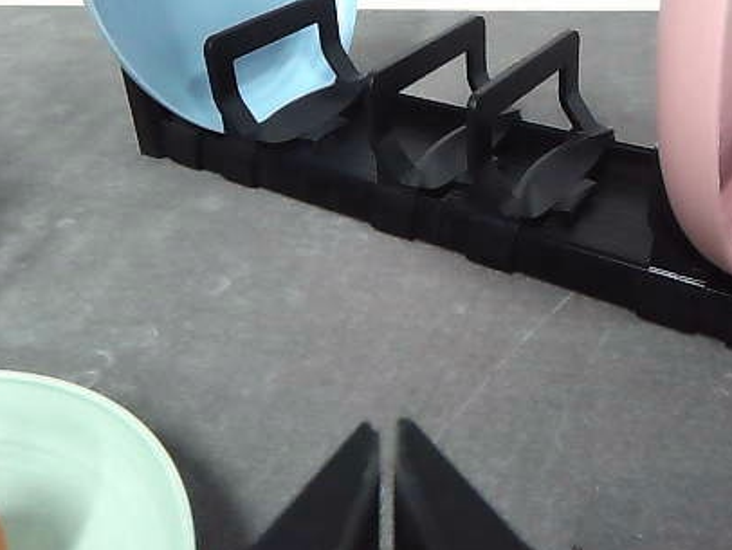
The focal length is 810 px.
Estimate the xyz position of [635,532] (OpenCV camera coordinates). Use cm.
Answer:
(8.3, 7.9, 25.3)

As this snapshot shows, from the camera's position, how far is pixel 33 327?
14.02 inches

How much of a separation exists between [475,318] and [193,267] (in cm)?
13.7

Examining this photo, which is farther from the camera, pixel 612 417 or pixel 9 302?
pixel 9 302

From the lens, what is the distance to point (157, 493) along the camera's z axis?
0.253 m

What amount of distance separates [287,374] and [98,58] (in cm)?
42.2

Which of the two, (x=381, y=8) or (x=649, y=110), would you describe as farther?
(x=381, y=8)

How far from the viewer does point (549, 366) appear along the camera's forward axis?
0.318 m

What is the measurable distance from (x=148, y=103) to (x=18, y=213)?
0.310ft

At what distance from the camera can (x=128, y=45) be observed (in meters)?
0.418

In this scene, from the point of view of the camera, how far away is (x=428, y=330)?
34.0 cm

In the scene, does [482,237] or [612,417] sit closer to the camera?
[612,417]

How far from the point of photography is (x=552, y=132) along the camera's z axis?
44.5 cm

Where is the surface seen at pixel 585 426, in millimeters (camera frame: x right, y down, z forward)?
(78, 54, 291)

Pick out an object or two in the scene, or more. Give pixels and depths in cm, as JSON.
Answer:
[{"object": "green plate", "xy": [62, 457], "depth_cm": 27.8}, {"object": "rack", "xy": [549, 201], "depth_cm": 39.0}]

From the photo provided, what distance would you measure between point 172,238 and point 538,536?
0.239m

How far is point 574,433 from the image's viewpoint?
11.33 inches

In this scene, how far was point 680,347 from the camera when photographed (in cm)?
32.3
